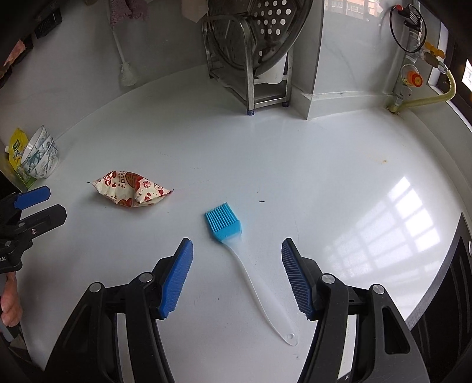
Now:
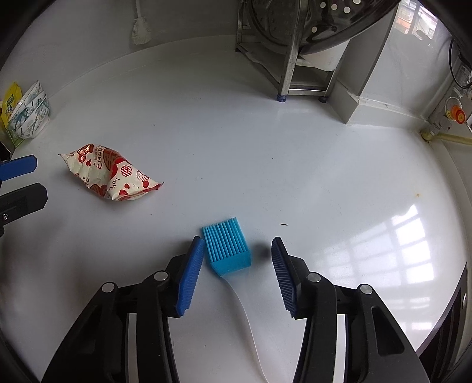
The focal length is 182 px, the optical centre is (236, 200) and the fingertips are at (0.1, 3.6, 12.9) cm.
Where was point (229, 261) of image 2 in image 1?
[226, 229]
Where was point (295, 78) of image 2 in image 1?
[258, 93]
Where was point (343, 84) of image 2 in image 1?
[298, 87]
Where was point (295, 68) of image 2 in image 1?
[254, 87]
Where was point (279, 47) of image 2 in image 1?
[240, 71]
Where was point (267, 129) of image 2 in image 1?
[243, 139]
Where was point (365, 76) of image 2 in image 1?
[312, 75]
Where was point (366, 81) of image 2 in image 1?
[314, 79]
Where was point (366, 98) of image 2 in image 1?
[319, 94]
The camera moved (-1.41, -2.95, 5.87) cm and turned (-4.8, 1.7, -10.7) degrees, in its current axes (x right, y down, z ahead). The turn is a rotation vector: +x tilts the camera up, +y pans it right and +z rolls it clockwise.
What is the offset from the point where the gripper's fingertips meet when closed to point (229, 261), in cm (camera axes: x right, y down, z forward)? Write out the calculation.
Same point in image 1: (226, 229)
Lens distortion: small
Corrected for the turn = (226, 229) rotated by (4.8, -1.7, 10.7) degrees = (217, 211)
Disparity in y = 211 - 261 = -50 px
Pixels from centre = 211 - 200 = 11 px
Depth = (focal length × move down - pixels from centre × move ahead) / disparity = (182 × (-2.95) - 11 × 5.87) / (-50) = (-536.9 - 64.57) / (-50) = -601.47 / (-50) = 12.0 cm
Right of the camera ≈ -0.5 cm
Down from the camera ≈ 4.2 cm
Offset = (right, down, depth) - fingertips = (-0.5, 4.2, 12.0) - (0.1, 3.6, 12.9) = (-0.6, 0.6, -0.9) cm
Between the fingers? yes
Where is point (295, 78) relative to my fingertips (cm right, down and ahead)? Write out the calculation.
Same point in image 1: (258, 93)
Lens distortion: too large to triangulate
Depth ≈ 18.9 cm
Right of the camera ≈ 7.7 cm
Down from the camera ≈ -16.0 cm
Offset = (right, down, depth) - fingertips = (7.7, -16.0, 18.9) - (0.1, 3.6, 12.9) = (7.6, -19.6, 6.0) cm
Between the fingers? no
